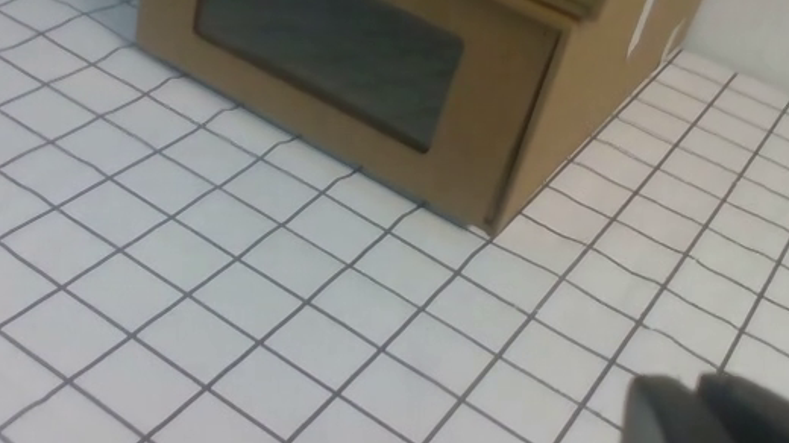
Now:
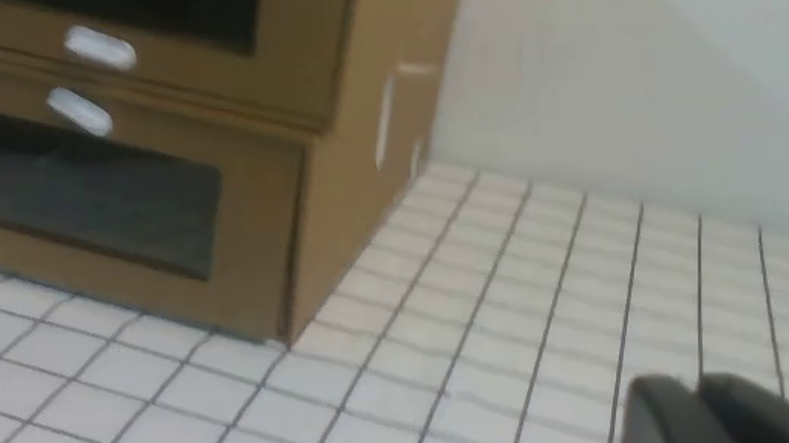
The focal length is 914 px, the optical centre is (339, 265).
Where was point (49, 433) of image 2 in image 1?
[254, 274]
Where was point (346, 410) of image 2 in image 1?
[537, 319]
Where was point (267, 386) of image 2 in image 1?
[463, 275]
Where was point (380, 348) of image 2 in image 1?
[585, 259]
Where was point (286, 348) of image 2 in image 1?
[489, 238]
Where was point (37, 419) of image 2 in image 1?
[245, 258]
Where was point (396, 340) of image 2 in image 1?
[605, 254]
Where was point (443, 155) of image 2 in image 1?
[699, 45]
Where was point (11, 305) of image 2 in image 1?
[236, 135]
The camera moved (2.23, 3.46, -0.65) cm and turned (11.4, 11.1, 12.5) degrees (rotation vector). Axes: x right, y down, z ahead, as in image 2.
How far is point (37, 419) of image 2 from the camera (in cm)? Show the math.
In image 1: (245, 258)
Lens distortion: small
Corrected for the turn = (245, 258) rotated by (-11.4, -11.1, -12.5) degrees = (78, 487)
Shift in y = 487 - 419 = 68 px
Pixels from centre = 487 - 265 = 222 px
Depth = (focal length · move down - pixels from centre · move ahead) / shift = (914 · 3.46 - 222 · (-0.65)) / 68 = (3162.44 - (-144.3)) / 68 = 3306.74 / 68 = 48.6 cm
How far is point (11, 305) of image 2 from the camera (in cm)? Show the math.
In image 1: (236, 135)
Lens distortion: small
Corrected for the turn = (236, 135) rotated by (-11.4, -11.1, -12.5) degrees = (45, 361)
Shift in y = 361 - 305 = 56 px
Pixels from centre = 361 - 265 = 96 px
Depth = (focal length · move down - pixels from centre · move ahead) / shift = (914 · 3.46 - 96 · (-0.65)) / 56 = (3162.44 - (-62.4)) / 56 = 3224.84 / 56 = 57.6 cm
